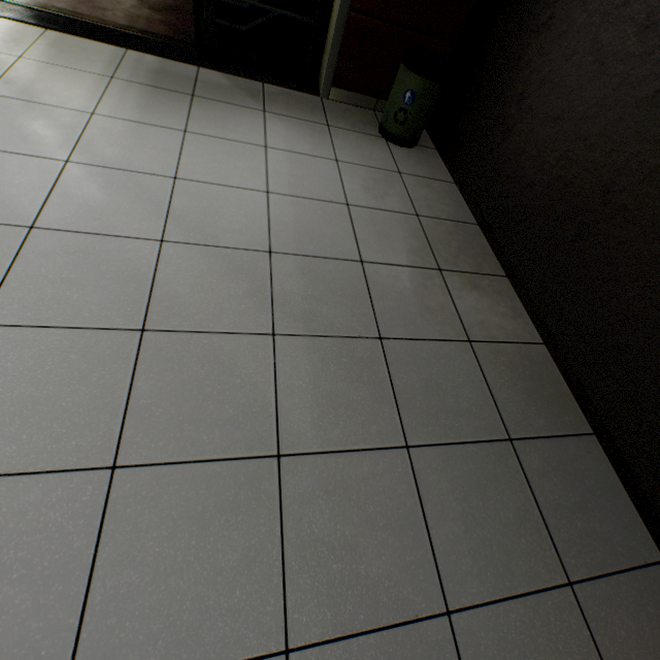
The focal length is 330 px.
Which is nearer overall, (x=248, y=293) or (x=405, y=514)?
(x=405, y=514)

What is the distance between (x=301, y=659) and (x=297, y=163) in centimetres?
240

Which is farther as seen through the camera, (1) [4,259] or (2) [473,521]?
(1) [4,259]

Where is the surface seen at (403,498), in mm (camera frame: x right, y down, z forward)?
(263, 601, 1176)

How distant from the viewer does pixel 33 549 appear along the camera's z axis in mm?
861

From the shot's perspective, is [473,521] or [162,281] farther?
[162,281]

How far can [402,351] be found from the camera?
1.55 metres

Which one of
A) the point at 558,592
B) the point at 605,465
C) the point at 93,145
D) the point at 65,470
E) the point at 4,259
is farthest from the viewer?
the point at 93,145

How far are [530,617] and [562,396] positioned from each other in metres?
0.98

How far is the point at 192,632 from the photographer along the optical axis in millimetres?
852

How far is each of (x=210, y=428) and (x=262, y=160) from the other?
5.70 ft

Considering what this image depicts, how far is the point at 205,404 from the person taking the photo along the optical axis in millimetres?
1180

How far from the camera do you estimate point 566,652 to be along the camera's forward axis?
1043 millimetres

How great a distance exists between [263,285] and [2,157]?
1391 millimetres

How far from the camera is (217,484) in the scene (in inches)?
41.4

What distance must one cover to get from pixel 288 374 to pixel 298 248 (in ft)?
2.46

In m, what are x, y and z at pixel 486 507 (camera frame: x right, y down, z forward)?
(0.58, 0.67, 1.24)

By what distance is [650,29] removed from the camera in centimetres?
150

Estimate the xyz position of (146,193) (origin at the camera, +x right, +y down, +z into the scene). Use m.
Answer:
(-0.94, -0.70, 1.69)

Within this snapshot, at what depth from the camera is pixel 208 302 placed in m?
1.42

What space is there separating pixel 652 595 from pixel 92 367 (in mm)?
2185

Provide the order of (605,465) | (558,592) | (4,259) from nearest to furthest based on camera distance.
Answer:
(558,592) → (4,259) → (605,465)

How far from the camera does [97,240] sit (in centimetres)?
145
